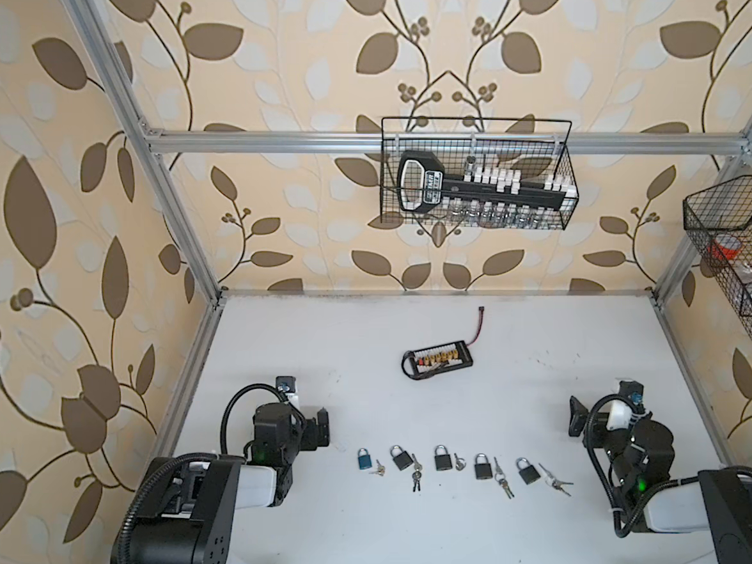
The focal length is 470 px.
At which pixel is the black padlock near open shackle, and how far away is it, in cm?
(442, 462), 93.5 cm
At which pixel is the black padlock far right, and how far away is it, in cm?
(529, 473), 91.9 cm
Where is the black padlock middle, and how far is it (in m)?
(483, 470), 0.921 m
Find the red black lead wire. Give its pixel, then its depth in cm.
(481, 309), 119.4 cm
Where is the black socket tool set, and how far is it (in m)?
(423, 185), 0.864 m
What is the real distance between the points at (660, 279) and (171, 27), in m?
1.200
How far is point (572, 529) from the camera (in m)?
0.885
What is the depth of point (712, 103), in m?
0.890
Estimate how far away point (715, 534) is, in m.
0.501
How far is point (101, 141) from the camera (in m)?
0.851
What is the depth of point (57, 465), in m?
0.735
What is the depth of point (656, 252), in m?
1.165
